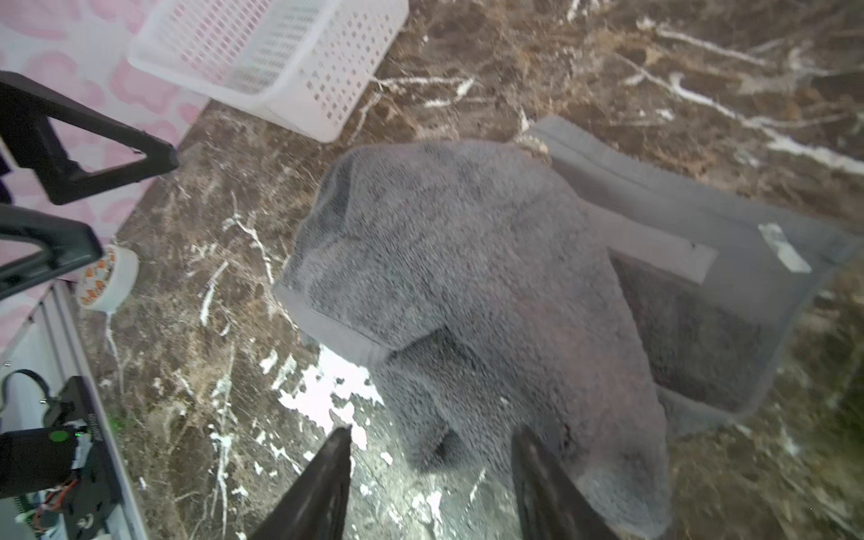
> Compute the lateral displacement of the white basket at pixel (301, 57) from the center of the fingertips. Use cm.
left: 10.4 cm
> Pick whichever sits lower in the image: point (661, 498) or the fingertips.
point (661, 498)
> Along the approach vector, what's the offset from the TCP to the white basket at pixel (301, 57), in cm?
24.4 cm
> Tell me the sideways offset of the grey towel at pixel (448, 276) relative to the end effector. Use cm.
right: 1.3 cm
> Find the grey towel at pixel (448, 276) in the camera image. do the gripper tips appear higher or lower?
lower
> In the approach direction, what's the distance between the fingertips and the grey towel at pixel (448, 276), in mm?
88 mm
